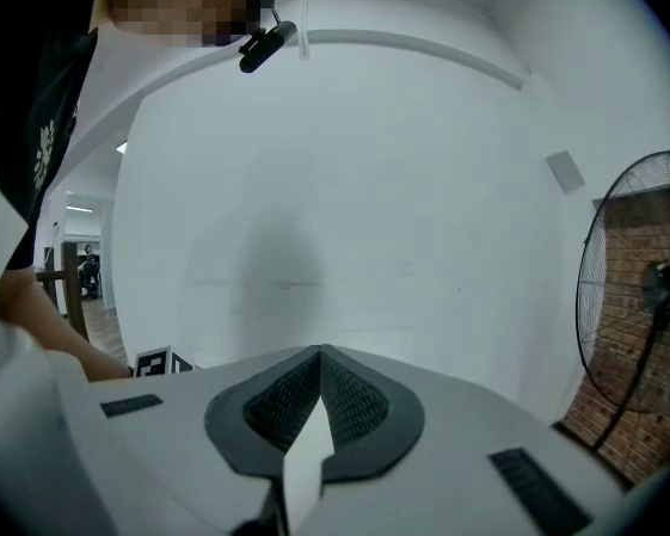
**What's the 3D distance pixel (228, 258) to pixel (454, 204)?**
Approximately 79.8 cm.

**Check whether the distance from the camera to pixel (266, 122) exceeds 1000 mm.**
no

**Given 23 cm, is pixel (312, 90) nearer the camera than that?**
no

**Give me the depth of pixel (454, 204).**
Estimated at 54.5 cm.

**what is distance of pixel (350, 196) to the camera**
Somewhere near 53.9 cm.

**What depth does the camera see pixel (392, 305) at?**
Roughly 56.6 cm from the viewpoint.

